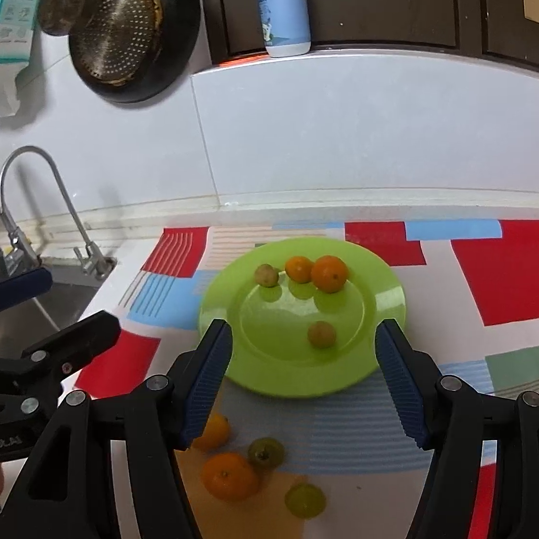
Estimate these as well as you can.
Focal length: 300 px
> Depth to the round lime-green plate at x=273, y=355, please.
Roughly 26.8cm
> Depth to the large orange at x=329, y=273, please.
Roughly 30.9cm
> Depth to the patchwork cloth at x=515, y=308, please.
Roughly 27.5cm
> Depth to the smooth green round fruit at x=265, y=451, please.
Roughly 17.4cm
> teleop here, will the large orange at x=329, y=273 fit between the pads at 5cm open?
Yes
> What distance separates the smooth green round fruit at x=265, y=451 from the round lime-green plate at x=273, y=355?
Roughly 10.3cm
